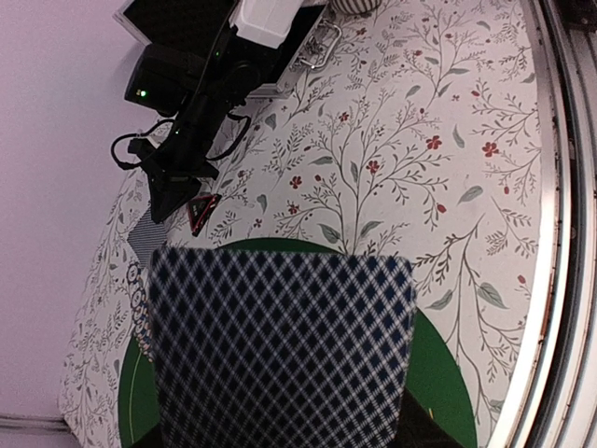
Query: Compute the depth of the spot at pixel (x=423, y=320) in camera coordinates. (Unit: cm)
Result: About 25.8 cm.
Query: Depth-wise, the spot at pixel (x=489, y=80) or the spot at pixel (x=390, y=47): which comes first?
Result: The spot at pixel (x=489, y=80).
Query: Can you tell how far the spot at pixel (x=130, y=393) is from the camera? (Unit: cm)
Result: About 38.6 cm.
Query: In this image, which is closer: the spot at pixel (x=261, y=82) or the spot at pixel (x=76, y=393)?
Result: The spot at pixel (x=261, y=82).
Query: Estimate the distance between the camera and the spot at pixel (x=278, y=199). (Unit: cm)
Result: About 38.7 cm.
